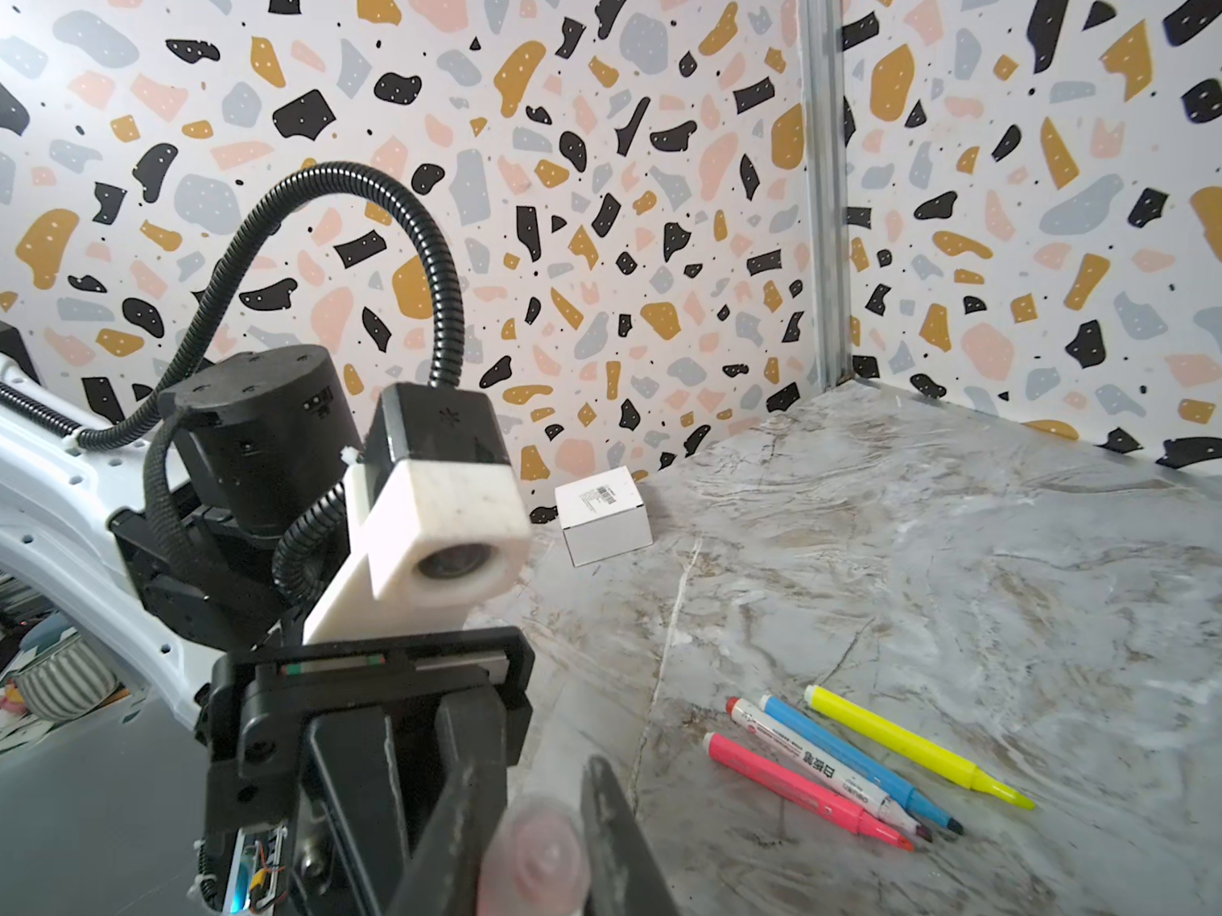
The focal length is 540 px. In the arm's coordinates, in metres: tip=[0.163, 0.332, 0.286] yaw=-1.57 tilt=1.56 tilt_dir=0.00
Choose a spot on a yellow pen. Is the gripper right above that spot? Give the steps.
Yellow pen: at (915, 748)
Spot straight below the gripper: below the image
Gap right in the image ≈ 0.171 m
Gap up in the image ≈ 0.168 m
Image right, in the arm's axes = (cos(yaw), sin(yaw)) = (cos(-1.57), sin(-1.57)) = (0.001, -1.000)
Image up, in the arm's axes = (-sin(yaw), cos(yaw)) = (1.000, 0.001)
Move = gap right × image right + gap up × image up = 0.171 × (0.001, -1.000) + 0.168 × (1.000, 0.001) = (0.168, -0.171) m
New position = tip + move = (0.163, 0.332) + (0.168, -0.171) = (0.331, 0.161) m
Length of the move = √(0.168² + (-0.171)²) = 0.240 m
Lined up (within 0.02 m)? 0.240 ≥ 0.02, so no
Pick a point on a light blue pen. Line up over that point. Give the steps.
Light blue pen: at (857, 757)
Spot straight below the gripper: below the image
Gap right in the image ≈ 0.137 m
Gap up in the image ≈ 0.167 m
Image right, in the arm's axes = (cos(yaw), sin(yaw)) = (cos(-1.57), sin(-1.57)) = (0.001, -1.000)
Image up, in the arm's axes = (-sin(yaw), cos(yaw)) = (1.000, 0.001)
Move = gap right × image right + gap up × image up = 0.137 × (0.001, -1.000) + 0.167 × (1.000, 0.001) = (0.167, -0.137) m
New position = tip + move = (0.163, 0.332) + (0.167, -0.137) = (0.330, 0.195) m
Length of the move = √(0.167² + (-0.137)²) = 0.216 m
Lined up already (within 0.02 m)? 0.216 ≥ 0.02, so no
